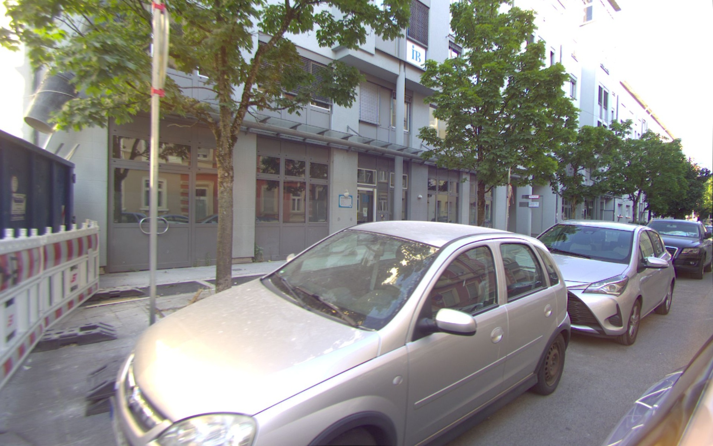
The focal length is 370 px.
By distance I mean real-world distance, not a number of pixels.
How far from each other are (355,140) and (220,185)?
6.31m

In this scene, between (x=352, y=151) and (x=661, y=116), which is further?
(x=661, y=116)

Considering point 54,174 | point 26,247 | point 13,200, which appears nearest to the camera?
point 26,247

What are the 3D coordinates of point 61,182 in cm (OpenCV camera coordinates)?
(-491, -59, 624)

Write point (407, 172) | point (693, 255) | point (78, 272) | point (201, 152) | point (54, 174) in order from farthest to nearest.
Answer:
point (407, 172) > point (201, 152) > point (693, 255) > point (54, 174) > point (78, 272)

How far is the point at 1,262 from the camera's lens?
250cm

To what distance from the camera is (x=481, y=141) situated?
841cm

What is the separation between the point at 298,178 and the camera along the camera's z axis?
1125 cm

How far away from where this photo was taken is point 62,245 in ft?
14.0

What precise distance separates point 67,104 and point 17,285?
2436mm

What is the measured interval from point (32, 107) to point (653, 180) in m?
35.7

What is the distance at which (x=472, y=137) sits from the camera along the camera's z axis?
902 centimetres

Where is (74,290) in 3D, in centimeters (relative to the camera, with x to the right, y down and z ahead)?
(-350, 87, 466)

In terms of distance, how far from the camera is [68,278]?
15.0 feet

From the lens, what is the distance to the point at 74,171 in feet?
24.4

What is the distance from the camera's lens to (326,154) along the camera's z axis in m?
11.9

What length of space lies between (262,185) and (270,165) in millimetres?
883

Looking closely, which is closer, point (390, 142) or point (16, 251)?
point (16, 251)

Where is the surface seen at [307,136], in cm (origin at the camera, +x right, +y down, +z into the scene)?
(-120, -214, 1000)

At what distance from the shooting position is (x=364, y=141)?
38.1ft

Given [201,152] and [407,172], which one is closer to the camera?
[201,152]

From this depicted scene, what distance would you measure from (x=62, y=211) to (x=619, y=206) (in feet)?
145

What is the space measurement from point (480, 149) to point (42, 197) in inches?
351
